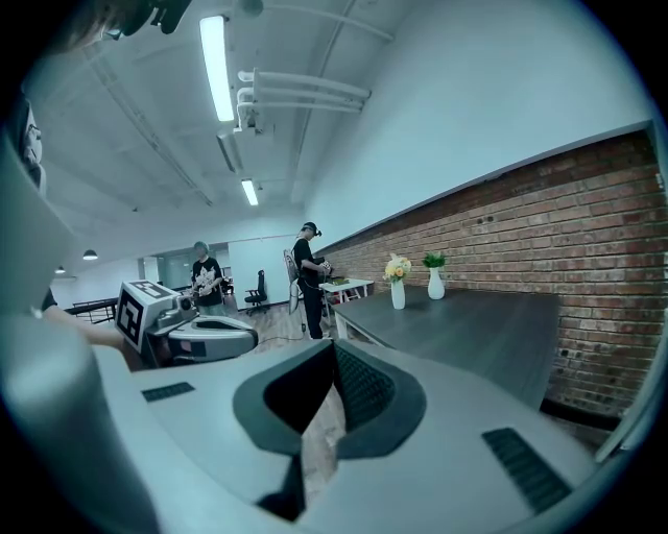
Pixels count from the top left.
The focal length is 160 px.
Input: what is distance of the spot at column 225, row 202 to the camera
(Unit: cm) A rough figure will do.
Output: 393cm.
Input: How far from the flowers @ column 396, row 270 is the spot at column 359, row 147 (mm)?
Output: 1618mm.
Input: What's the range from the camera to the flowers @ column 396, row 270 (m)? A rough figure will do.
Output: 0.79m.
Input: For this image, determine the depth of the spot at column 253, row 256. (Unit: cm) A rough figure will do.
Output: 415cm.
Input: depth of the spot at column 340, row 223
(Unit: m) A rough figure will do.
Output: 2.42m.
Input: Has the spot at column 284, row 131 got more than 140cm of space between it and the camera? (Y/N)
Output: Y.
